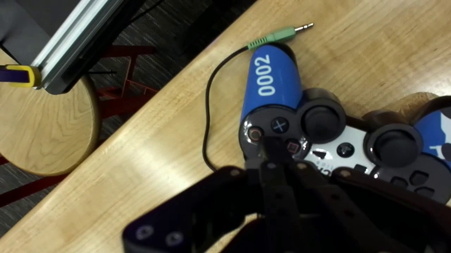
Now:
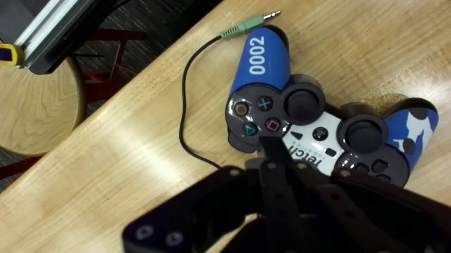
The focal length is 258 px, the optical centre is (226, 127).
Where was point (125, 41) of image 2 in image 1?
[135, 56]
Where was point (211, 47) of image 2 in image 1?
[236, 59]
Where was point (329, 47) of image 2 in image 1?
[367, 51]
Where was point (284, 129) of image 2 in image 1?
moved
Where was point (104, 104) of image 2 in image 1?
[125, 123]
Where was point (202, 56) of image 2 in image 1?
[227, 68]
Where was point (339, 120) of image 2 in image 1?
moved
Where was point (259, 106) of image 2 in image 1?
moved
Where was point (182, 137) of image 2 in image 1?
[206, 156]
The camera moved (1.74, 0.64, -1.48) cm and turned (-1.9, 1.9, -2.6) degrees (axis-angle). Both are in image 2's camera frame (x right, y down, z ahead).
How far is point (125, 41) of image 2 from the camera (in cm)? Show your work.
Match in image 1: (135, 56)
Lens distortion: small
Corrected for the turn = (135, 56) rotated by (1.9, -1.9, 2.6) degrees = (128, 41)
Shift in x = 128 − 125 = 3 px, too small to triangulate
Depth ≈ 107.9 cm
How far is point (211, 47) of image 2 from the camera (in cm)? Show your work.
Match in image 1: (236, 59)
Lens distortion: small
Corrected for the turn = (236, 59) rotated by (1.9, -1.9, 2.6) degrees = (231, 50)
Shift in x = 231 − 211 = 20 px
Pixels from centre = 231 − 226 = 5 px
Depth = (focal length × move right − pixels from centre × move ahead) / shift = (258 × 1.74 − 5 × (-1.48)) / 20 = (448.92 − (-7.4)) / 20 = 456.32 / 20 = 22.8 cm
